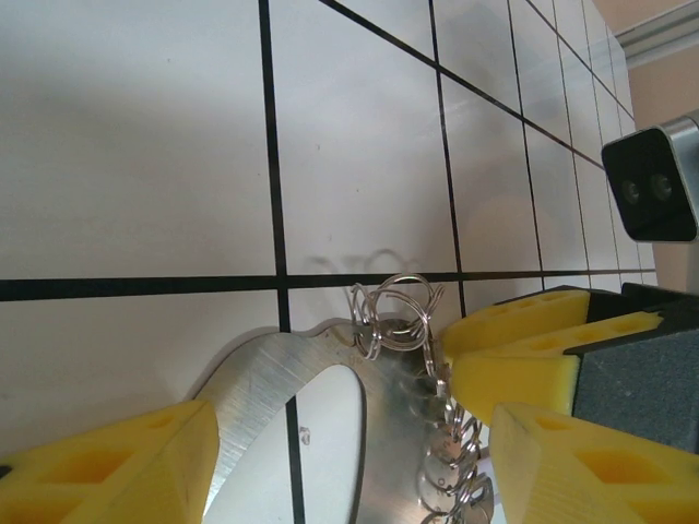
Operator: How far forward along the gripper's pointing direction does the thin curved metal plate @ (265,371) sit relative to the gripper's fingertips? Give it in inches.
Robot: Approx. 0.9 inches
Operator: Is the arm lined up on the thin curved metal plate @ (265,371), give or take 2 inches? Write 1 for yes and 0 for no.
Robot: 1
